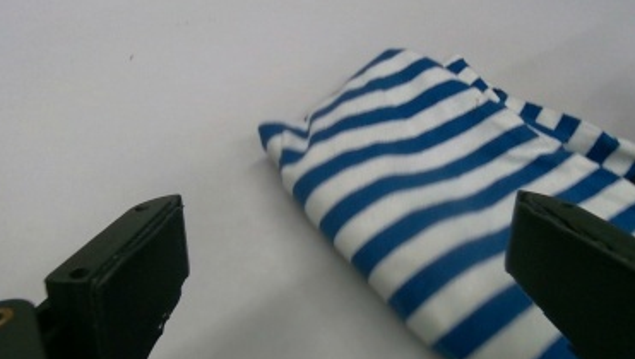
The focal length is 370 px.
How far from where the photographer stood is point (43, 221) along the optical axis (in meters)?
0.149

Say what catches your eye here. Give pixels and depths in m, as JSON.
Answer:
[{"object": "striped cloth", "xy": [423, 195], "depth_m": 0.159}]

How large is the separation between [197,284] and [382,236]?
0.243ft

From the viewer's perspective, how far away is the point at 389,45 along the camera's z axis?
0.262 meters

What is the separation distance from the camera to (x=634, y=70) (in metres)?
0.277

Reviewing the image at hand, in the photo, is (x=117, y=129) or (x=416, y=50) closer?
(x=117, y=129)

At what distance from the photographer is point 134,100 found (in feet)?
0.652

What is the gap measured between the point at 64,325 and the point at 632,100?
12.93 inches

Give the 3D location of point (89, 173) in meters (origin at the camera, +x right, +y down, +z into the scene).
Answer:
(-0.104, -0.003, 0.166)

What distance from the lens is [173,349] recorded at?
126mm

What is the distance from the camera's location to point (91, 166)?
16.8cm

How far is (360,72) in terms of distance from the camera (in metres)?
0.218

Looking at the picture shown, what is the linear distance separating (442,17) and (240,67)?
0.170m

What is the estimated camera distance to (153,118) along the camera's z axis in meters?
0.192

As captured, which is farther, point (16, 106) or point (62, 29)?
point (62, 29)

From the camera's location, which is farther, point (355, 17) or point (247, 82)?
point (355, 17)

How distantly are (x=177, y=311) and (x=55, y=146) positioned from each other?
0.105 m

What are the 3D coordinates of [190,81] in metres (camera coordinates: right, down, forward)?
(-0.073, -0.057, 0.213)
